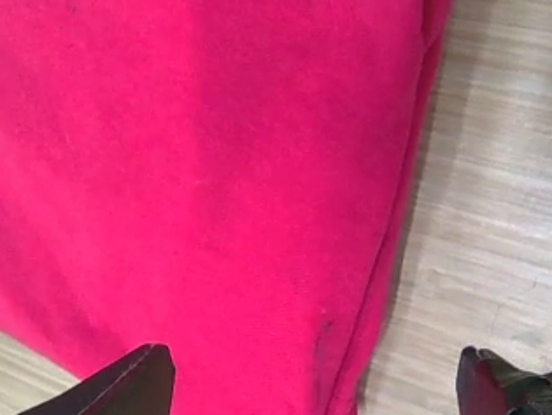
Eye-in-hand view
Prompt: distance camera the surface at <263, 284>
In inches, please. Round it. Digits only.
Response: 9

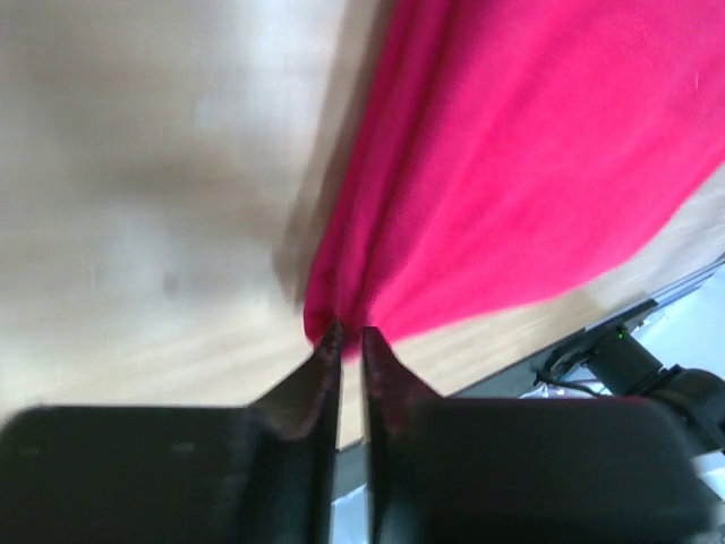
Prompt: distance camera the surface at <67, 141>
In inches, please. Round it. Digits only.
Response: 3

